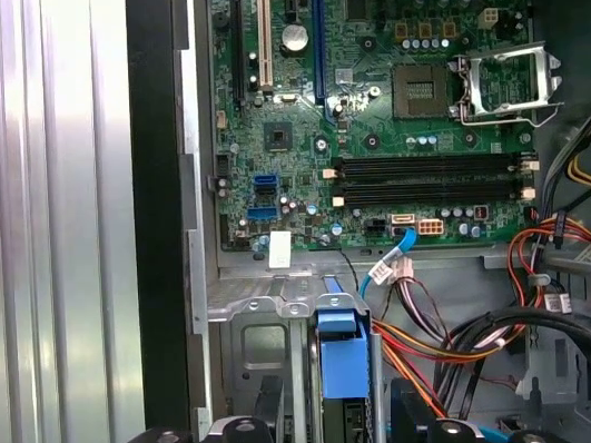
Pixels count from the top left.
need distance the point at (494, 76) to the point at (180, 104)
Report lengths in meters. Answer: 0.258 m
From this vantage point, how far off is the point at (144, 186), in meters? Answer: 0.182 m
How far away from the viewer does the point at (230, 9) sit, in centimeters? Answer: 33.5 cm
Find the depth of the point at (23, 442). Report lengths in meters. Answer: 0.359 m
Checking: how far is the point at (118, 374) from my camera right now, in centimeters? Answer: 35.8 cm
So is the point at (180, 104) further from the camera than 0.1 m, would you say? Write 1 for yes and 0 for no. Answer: 1
